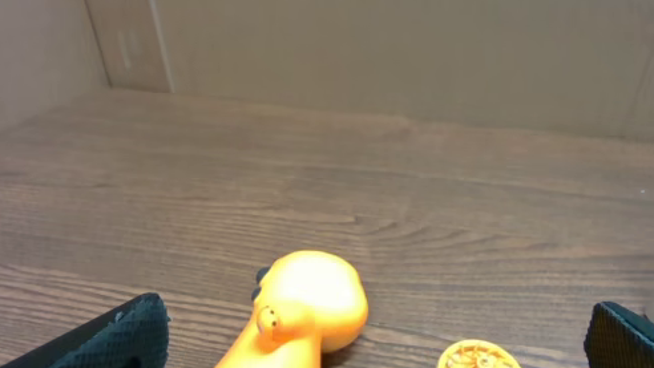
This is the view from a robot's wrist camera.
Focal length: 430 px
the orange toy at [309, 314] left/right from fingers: 3.8 cm left
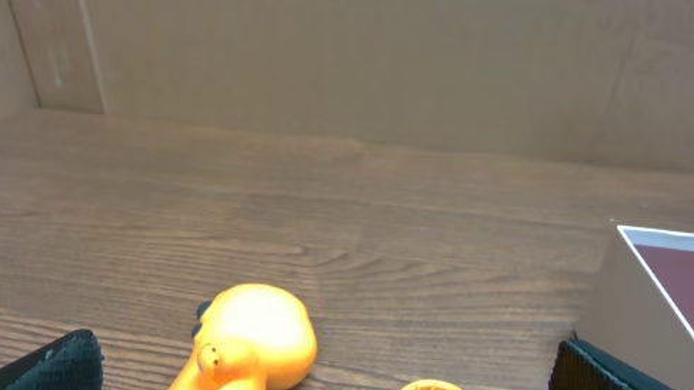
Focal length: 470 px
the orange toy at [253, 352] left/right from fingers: 3.8 cm left
